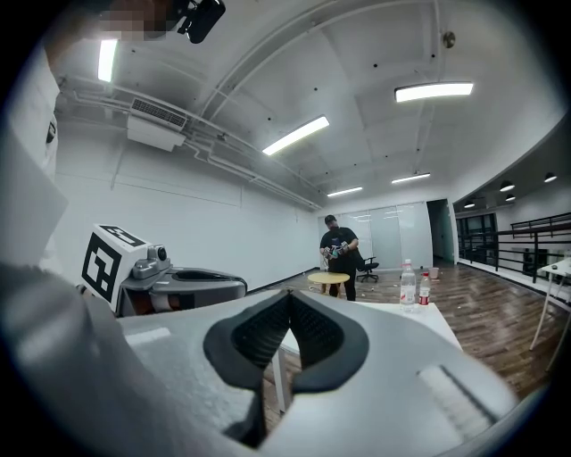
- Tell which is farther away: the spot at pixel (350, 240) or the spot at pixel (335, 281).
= spot at pixel (350, 240)
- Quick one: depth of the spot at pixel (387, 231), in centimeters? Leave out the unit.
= 417
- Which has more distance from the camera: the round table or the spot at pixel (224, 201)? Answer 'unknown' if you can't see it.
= spot at pixel (224, 201)
